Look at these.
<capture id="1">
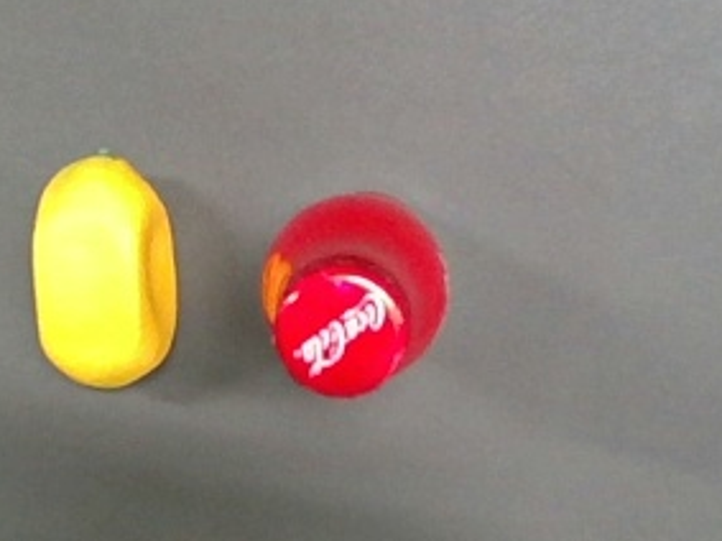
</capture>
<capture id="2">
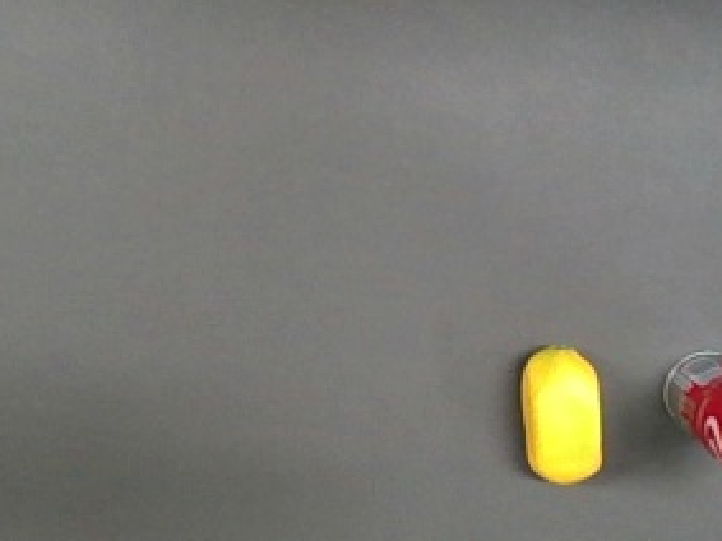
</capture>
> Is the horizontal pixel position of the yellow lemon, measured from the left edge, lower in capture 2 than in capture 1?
no
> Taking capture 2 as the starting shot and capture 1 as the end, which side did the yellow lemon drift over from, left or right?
right
